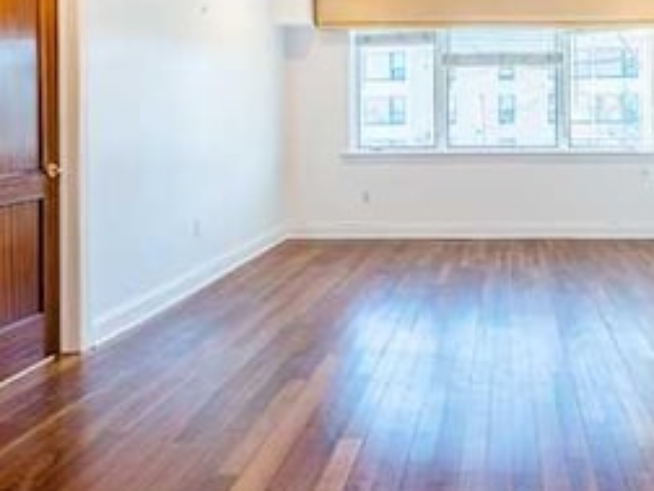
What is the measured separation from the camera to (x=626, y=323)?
4267mm

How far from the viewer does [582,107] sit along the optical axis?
7.07 m

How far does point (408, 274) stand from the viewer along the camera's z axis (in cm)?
582

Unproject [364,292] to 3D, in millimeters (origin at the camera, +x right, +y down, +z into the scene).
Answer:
(269, 279, 5308)

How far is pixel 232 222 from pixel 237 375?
259 centimetres

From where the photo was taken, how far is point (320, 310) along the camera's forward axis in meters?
4.89

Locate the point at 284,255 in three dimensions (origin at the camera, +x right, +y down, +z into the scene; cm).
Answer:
(-30, 5, 674)

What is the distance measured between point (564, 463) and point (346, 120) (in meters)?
5.12

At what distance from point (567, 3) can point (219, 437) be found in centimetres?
511

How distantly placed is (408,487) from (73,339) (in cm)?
223

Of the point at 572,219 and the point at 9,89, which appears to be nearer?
the point at 9,89

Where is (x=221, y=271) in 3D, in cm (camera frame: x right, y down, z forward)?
(-69, 15, 601)

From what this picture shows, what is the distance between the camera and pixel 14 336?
393 centimetres

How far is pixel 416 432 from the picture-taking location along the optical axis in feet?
9.87

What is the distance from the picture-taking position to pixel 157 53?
15.9 feet

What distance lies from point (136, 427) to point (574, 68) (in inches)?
209

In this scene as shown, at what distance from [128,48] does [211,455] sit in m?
2.47

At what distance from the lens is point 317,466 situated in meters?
2.79

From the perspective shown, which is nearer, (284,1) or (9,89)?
(9,89)

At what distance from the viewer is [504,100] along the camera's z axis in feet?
23.8
